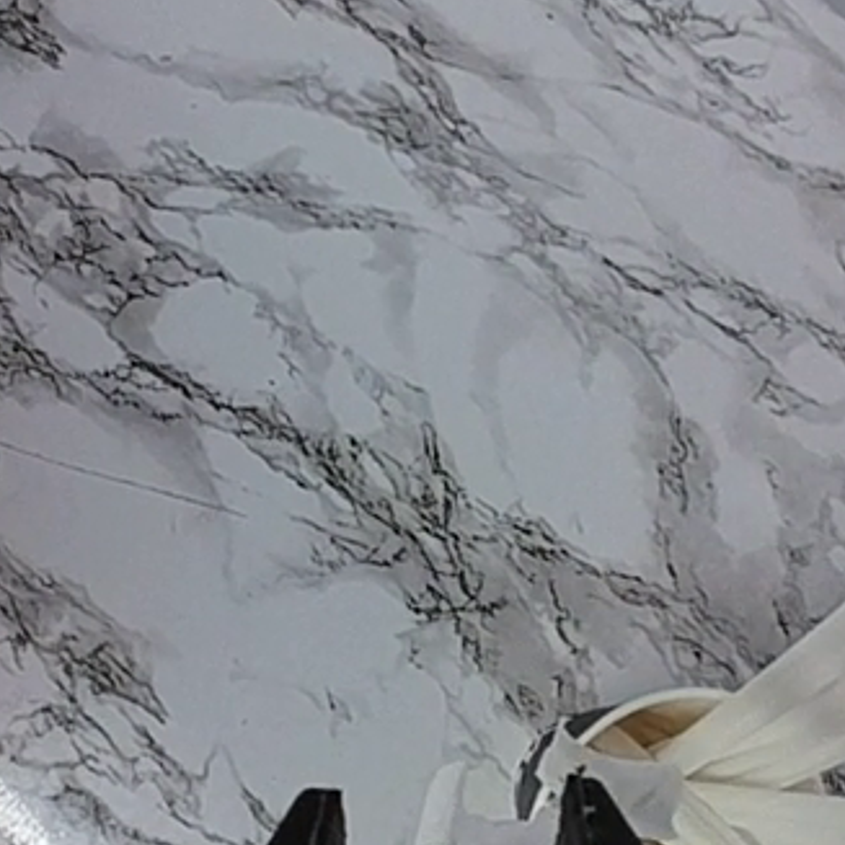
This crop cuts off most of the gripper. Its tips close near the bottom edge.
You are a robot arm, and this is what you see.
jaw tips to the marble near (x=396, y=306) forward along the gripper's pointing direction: 28.5 cm
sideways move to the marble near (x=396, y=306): 1.8 cm left
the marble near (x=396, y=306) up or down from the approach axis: down
